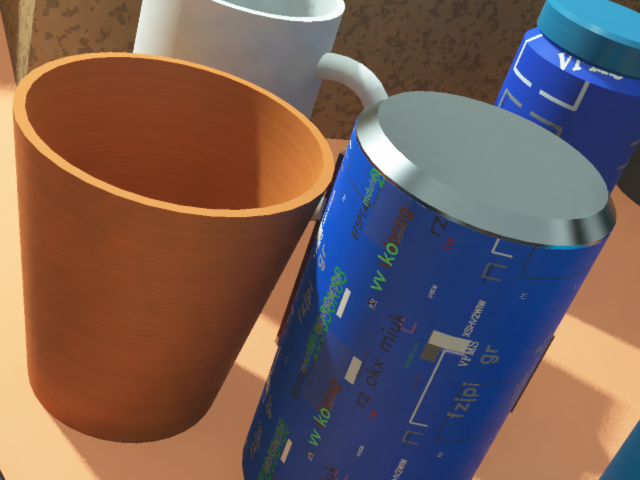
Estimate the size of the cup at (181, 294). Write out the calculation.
Actual size ≈ 11.4 cm
Edges: (168, 58), (189, 427)
Apparent size = √((189 - 168)² + (427 - 58)²) = 370 px
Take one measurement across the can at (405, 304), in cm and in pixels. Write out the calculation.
Actual size ≈ 6.3 cm
Edges: (304, 270), (542, 352)
Apparent size = √((542 - 304)² + (352 - 270)²) = 252 px
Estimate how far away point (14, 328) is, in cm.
28.7
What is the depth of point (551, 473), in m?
0.30
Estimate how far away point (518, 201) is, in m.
0.19
